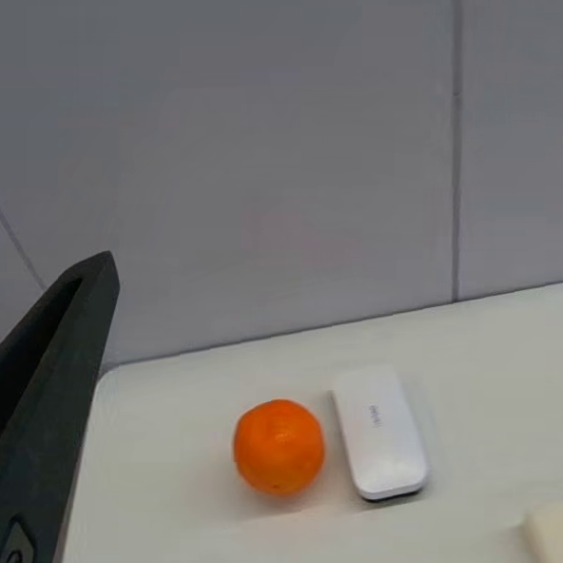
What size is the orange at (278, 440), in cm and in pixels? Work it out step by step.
Real span ≈ 7.6 cm
Edge pixels: (278, 399), (278, 495)
Span in the image = 495 - 399 = 96 px
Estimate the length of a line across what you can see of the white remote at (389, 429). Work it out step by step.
Real span ≈ 6.2 cm
Edge pixels: (344, 441), (415, 423)
Span in the image = √((415 - 344)² + (441 - 423)²) = 73 px
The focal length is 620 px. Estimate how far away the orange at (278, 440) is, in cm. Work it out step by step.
Depth = focal length × real span / span in the image = 620 × 7.6 / 96 = 49.1 cm
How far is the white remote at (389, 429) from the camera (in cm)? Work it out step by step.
Depth = focal length × real span / span in the image = 620 × 6.2 / 73 = 52.7 cm
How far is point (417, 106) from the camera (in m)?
0.508
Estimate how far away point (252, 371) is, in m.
0.635
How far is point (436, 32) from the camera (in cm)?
46.9
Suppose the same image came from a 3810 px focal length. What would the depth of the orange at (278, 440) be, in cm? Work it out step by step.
Depth = focal length × real span / span in the image = 3810 × 7.6 / 96 = 301.6 cm
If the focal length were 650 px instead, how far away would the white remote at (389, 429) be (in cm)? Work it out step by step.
Depth = focal length × real span / span in the image = 650 × 6.2 / 73 = 55.2 cm
